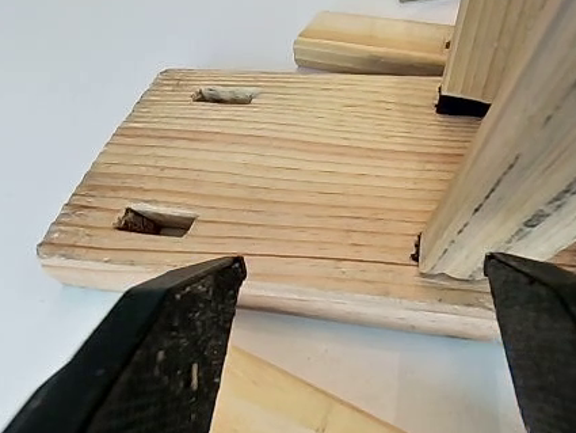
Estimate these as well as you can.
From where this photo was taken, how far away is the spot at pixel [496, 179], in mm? 90 mm
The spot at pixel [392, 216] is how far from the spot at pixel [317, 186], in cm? 3.6 cm
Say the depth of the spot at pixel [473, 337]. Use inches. 5.7 in
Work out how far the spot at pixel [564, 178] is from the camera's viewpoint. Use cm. 7.9 cm
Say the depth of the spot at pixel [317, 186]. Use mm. 178 mm
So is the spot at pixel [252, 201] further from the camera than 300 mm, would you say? no
